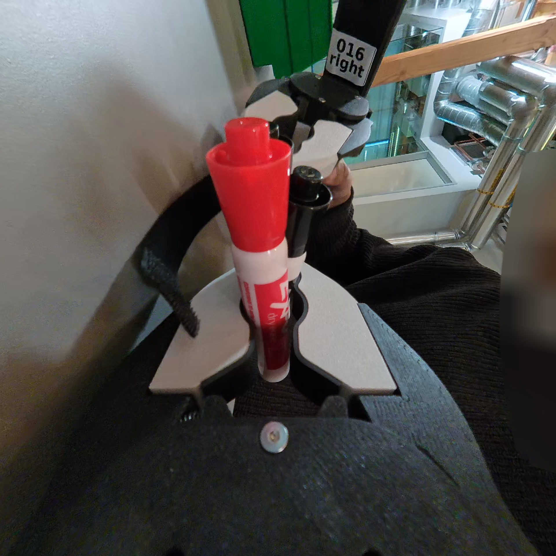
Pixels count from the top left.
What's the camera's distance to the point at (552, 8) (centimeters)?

The camera is 224.1 centimeters from the point at (552, 8).

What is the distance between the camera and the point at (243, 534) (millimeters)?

It's about 38 millimeters away.

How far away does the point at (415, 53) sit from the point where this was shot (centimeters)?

It's about 209.0 centimeters away.

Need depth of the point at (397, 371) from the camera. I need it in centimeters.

Looks like 6.8 centimeters.

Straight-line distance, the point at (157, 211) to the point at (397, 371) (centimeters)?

approx 11.7 centimeters

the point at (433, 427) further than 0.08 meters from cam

no

